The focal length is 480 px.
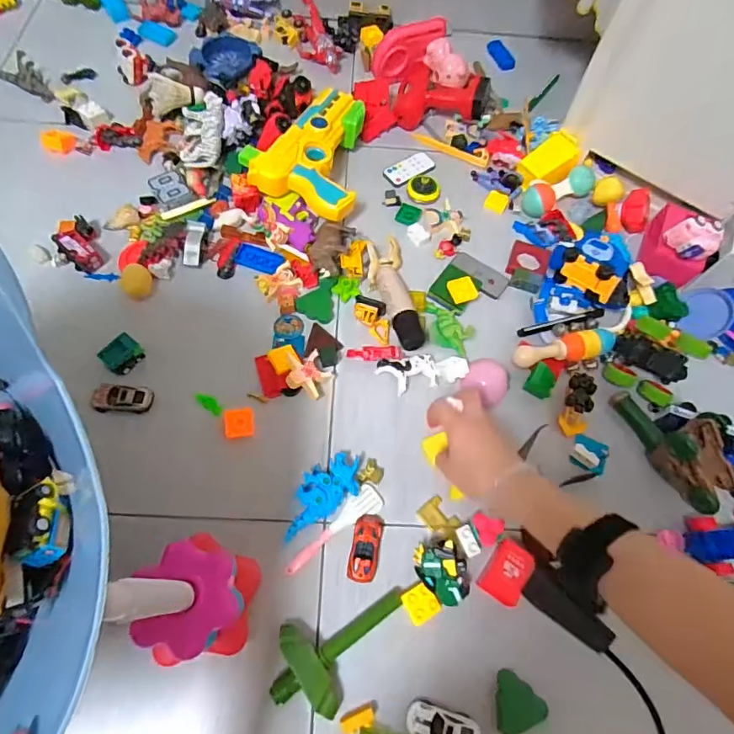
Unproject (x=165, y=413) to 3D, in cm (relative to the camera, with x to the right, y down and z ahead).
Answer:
(-24.1, 5.6, 57.7)

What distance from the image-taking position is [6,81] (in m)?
0.841

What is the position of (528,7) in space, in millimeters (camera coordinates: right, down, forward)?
(313, -696, 936)

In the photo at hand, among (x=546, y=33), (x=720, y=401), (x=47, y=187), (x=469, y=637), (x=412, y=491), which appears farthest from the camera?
(x=546, y=33)

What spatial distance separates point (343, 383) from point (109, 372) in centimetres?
28.4

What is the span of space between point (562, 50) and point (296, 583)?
3.709 feet

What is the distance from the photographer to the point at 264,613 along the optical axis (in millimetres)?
501

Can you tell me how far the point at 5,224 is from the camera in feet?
2.344

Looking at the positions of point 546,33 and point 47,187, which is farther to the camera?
point 546,33

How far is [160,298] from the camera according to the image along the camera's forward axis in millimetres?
653

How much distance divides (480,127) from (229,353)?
566 millimetres

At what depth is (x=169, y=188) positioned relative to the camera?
0.709m

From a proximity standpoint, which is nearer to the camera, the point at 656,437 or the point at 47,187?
the point at 656,437

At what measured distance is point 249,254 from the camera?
68.5 centimetres

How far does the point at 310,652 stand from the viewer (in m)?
0.472

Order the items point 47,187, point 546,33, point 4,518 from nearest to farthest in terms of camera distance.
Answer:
1. point 4,518
2. point 47,187
3. point 546,33

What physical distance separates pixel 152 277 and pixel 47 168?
0.975ft

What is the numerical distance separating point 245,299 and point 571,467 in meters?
0.468

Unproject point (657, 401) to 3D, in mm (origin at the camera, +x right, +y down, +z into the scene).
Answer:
(373, 44, 618)

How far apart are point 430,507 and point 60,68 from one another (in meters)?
0.977

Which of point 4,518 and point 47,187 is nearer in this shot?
point 4,518

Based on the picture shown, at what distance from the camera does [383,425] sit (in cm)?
59.6

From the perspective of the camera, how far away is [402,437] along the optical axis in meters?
0.592
